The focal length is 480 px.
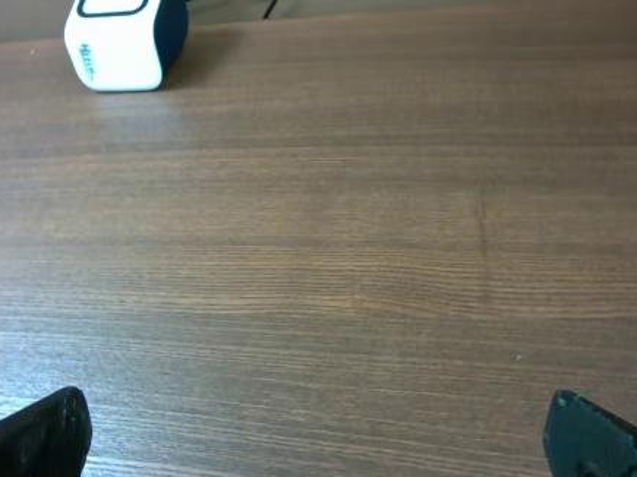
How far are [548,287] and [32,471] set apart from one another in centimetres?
25.5

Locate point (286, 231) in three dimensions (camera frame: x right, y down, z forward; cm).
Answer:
(-2.1, -0.4, 31.2)

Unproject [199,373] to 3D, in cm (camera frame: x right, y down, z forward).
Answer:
(-6.3, 7.2, 25.2)

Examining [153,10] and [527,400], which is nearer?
[527,400]

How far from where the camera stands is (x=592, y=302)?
25.3 cm

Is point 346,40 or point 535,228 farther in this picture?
point 346,40

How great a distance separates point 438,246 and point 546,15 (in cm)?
32.5

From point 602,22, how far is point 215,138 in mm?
378

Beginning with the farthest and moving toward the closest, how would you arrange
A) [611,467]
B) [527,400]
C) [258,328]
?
[258,328] → [527,400] → [611,467]

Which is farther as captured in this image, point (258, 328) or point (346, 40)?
point (346, 40)

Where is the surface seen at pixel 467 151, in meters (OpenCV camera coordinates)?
(0.109, -0.063, 0.345)

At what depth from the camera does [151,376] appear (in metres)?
0.254

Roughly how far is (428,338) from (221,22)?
1.486 feet

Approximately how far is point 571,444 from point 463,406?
14.8 centimetres

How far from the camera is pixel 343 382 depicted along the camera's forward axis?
0.240 m

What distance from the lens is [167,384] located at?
250mm

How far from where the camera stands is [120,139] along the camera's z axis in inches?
16.02

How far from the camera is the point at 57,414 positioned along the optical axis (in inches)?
3.29

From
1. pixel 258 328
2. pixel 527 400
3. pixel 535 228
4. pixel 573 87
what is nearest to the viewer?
pixel 527 400

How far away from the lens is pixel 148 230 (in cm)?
32.8

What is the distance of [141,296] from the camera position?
29.0cm

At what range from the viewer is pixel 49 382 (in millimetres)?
258

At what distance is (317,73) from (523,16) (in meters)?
0.218
